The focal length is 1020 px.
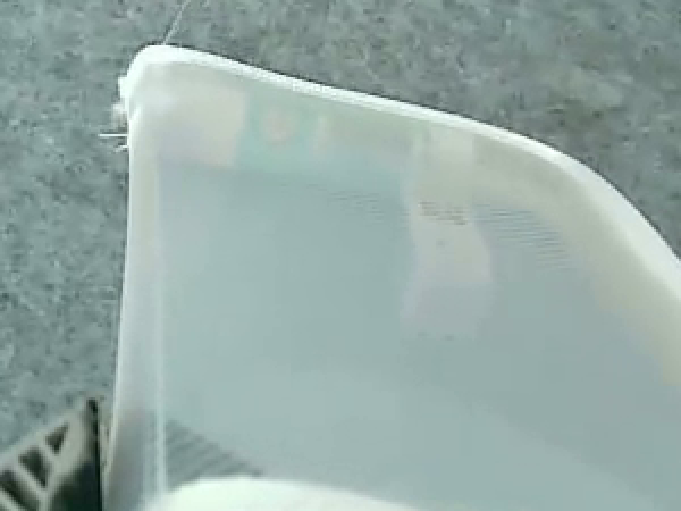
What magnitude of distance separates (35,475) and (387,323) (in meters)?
0.144

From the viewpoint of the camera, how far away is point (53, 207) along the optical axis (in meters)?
0.247

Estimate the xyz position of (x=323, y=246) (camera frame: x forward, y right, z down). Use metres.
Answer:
(0.252, -0.004, -0.002)

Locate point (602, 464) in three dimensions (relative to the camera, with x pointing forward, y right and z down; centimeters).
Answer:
(25.0, 6.2, 5.0)

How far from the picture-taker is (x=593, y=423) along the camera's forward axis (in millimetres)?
253

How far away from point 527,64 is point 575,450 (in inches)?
3.94

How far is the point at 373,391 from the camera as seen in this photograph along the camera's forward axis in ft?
0.799

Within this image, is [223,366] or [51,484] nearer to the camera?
[51,484]

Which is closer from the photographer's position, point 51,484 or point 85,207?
point 51,484

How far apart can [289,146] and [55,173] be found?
5.9cm

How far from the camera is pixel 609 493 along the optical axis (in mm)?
247

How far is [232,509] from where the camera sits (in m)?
0.098

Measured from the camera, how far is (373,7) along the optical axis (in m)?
0.275

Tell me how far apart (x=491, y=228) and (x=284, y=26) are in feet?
0.243

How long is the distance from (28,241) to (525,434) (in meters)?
0.129

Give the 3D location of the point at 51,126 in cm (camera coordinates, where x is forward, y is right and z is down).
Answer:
(25.2, -7.2, -3.3)

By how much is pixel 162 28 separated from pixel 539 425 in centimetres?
13.6

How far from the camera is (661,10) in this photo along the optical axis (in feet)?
0.946

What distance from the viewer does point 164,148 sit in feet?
0.825

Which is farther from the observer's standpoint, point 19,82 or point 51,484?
point 19,82

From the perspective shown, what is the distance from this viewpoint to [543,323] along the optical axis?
26.0cm
